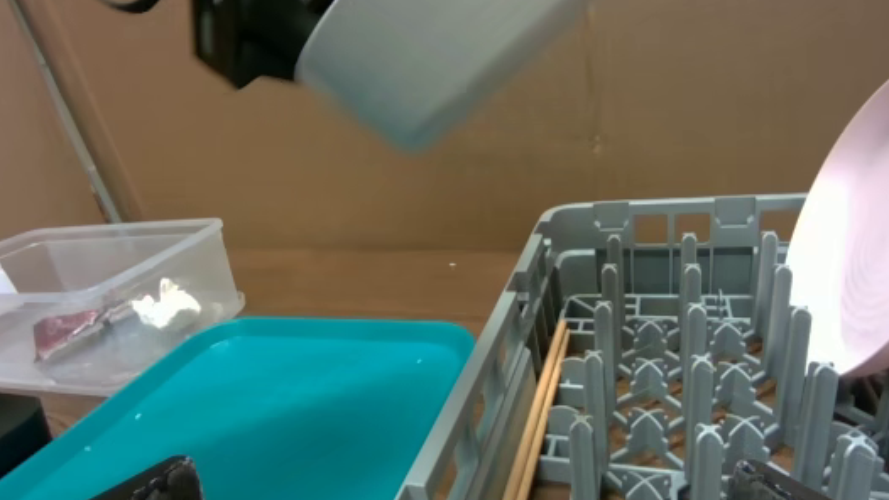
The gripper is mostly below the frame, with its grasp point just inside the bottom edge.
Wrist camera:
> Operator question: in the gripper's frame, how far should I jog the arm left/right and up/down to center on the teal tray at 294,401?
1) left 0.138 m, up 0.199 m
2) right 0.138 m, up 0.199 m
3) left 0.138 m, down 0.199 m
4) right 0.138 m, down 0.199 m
3
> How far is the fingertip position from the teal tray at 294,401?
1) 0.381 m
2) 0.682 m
1
